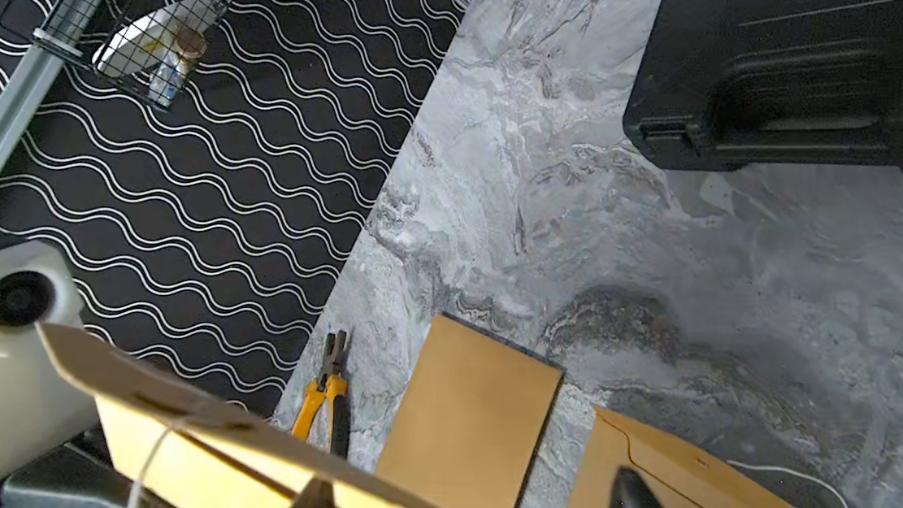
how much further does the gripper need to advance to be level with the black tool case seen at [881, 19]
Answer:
about 250 mm
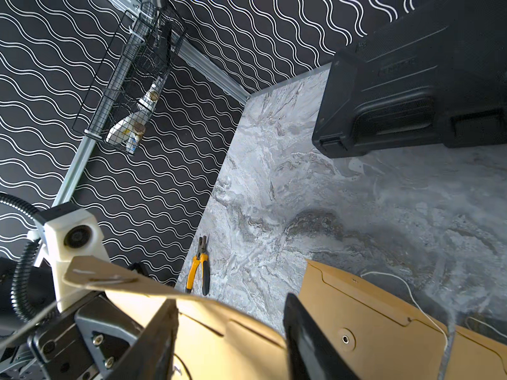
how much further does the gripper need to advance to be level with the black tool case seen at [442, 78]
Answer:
about 207 mm
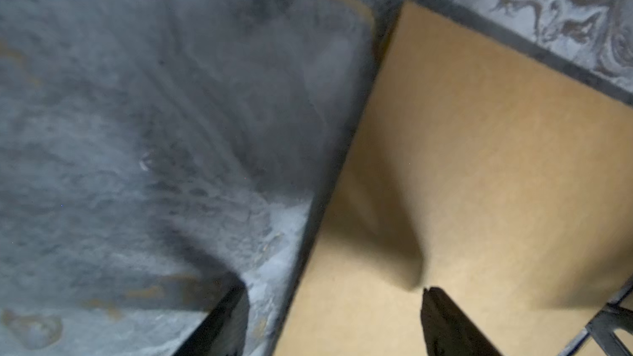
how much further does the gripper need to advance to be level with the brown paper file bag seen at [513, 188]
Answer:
about 22 mm
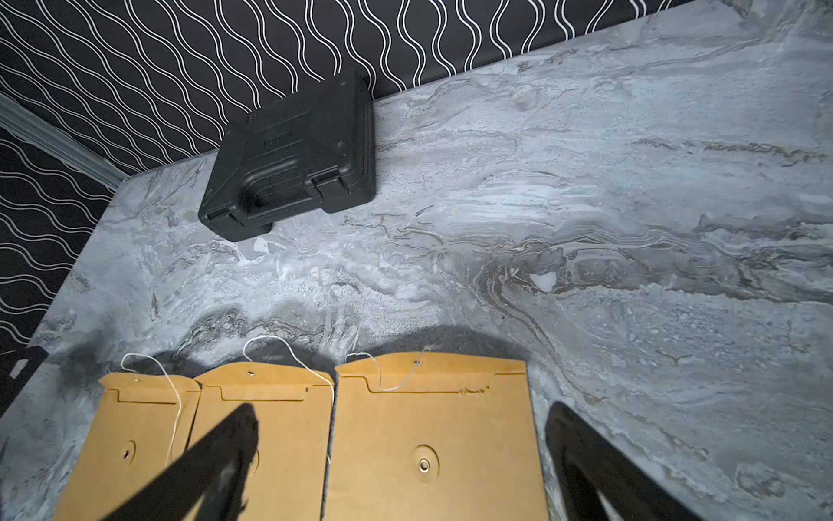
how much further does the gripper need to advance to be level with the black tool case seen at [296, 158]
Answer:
about 311 mm
